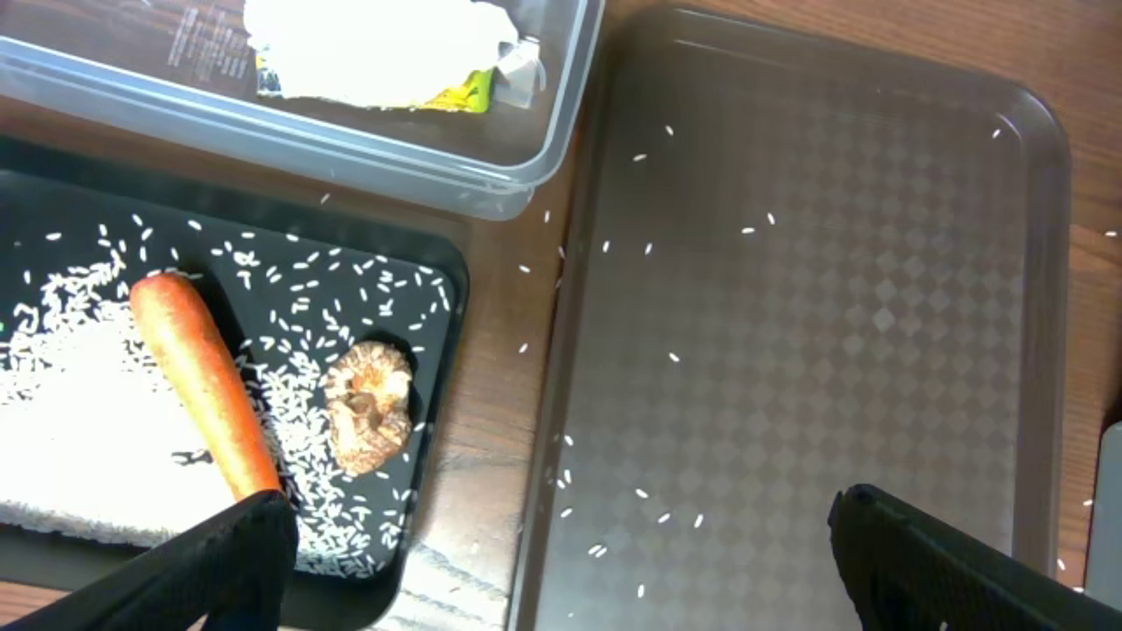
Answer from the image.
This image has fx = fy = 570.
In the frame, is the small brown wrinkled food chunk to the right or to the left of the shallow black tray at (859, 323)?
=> left
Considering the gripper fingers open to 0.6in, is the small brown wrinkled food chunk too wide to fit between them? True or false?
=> true
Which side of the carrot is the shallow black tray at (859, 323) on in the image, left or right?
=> right
